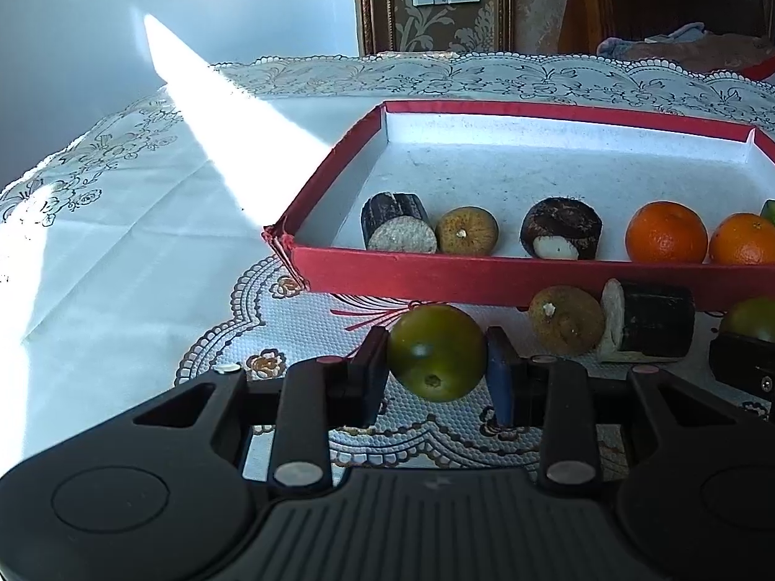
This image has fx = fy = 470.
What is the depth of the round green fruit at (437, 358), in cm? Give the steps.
Real size ≈ 3.0 cm
Opposite edges: (437, 304), (437, 401)
Size in the image = 401 - 304 = 97 px
Distance from the camera = focal length · real size / size in the image = 470 · 3.0 / 97 = 14.5 cm
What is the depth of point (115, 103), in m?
0.687
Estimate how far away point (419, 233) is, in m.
0.209
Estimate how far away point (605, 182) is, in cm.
29.7
